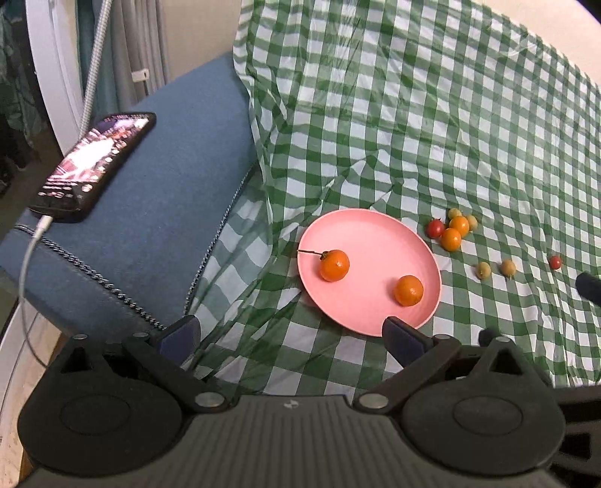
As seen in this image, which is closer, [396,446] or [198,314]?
[396,446]

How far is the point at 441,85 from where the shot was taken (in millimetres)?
482

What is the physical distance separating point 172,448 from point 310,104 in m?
0.580

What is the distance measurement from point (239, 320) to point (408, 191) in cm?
38.1

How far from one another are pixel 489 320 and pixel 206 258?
401 millimetres

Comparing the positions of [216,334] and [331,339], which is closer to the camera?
[216,334]

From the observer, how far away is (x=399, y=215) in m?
0.452

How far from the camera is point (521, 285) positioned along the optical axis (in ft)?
1.224

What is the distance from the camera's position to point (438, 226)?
41.6 cm

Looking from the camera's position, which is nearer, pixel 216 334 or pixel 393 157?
pixel 216 334

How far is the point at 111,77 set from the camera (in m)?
0.522

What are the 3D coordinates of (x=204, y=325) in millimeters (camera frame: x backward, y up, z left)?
(-259, -73, 87)

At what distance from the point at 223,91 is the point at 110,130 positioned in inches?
7.44

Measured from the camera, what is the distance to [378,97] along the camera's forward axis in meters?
0.512

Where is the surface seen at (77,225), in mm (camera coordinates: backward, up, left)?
(-170, 20, 169)

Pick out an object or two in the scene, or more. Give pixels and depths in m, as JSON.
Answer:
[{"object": "stem", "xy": [310, 252], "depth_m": 0.332}, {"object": "red tomato", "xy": [435, 228], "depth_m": 0.417}, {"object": "pink plate", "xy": [375, 240], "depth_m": 0.394}, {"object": "blue cushion", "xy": [161, 210], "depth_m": 0.226}, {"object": "green checked cloth", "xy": [432, 112], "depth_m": 0.503}, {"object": "lit phone", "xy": [96, 164], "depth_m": 0.195}]

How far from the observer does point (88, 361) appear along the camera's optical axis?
6.8 cm

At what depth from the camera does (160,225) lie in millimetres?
223
